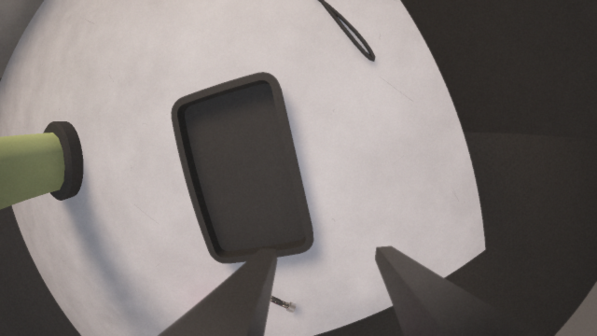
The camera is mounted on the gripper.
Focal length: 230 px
[INFO] closest between the surface at <541, 257> and the bolt seen at <283, 304>: The bolt seen at <283, 304>
[INFO] closest between the surface at <487, 237> and the tray seen at <243, 169>: The tray seen at <243, 169>
[INFO] closest between the surface at <453, 78> and the surface at <297, 228>: The surface at <297, 228>
[INFO] sensor-to-surface at <166, 116> distance: 16.1 cm
[INFO] direct distance the surface at <297, 228>–the tray seen at <243, 169>: 6.0 cm
[INFO] the surface at <435, 180> distance from lens: 16.3 cm
